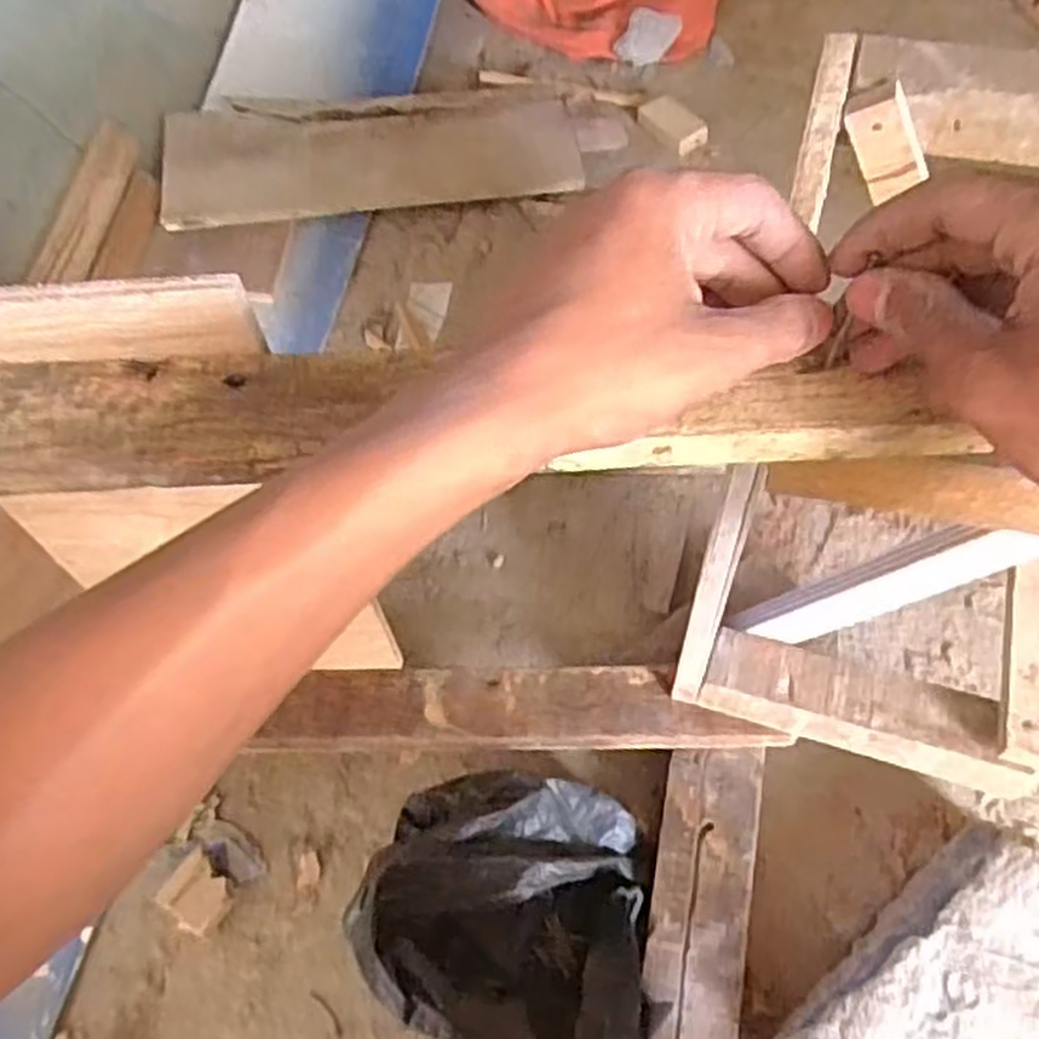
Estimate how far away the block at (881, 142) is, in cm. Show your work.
Edge pixels: (866, 88), (903, 192)
Physical size ≈ 5.8 cm
Size in the image = √((903 - 866)² + (192 - 88)²) = 110 px
Focal length ≈ 880 px
Depth = focal length × physical size / size in the image = 880 × 5.8 / 110 = 46.4 cm
